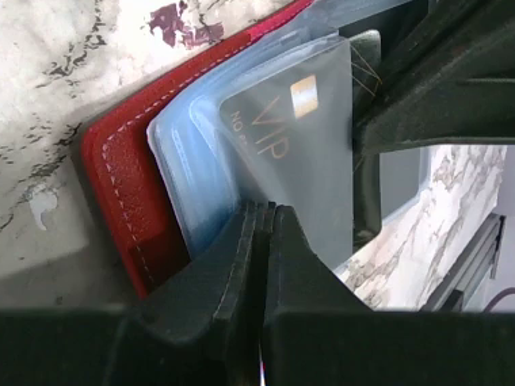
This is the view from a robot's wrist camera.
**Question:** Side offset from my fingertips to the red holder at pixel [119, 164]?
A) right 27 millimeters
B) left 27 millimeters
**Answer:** B

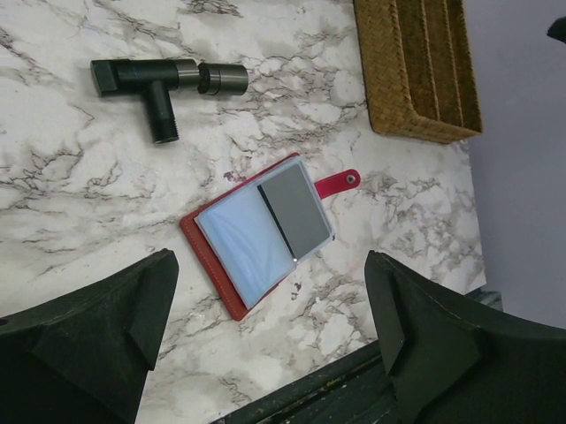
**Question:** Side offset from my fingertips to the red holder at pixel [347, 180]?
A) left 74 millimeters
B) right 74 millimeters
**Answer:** B

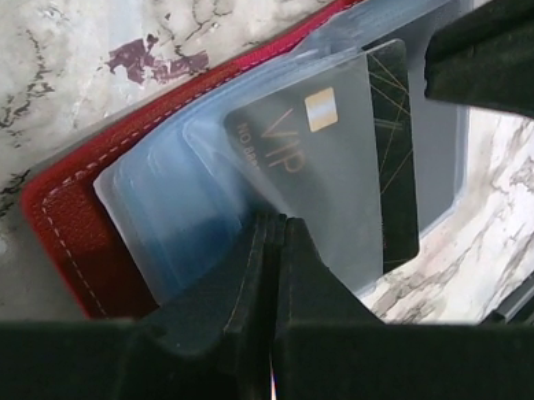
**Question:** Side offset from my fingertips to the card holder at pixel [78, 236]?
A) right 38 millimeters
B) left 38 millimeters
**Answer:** B

